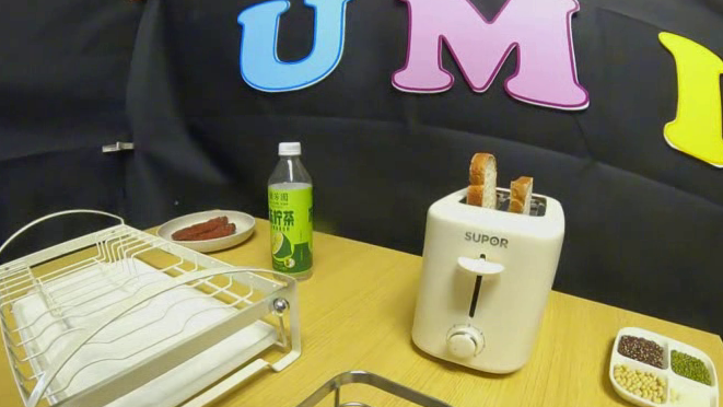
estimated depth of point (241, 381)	10.1 inches
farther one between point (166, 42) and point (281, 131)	Point (166, 42)
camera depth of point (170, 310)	14.6 inches
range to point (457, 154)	24.5 inches
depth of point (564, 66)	19.9 inches
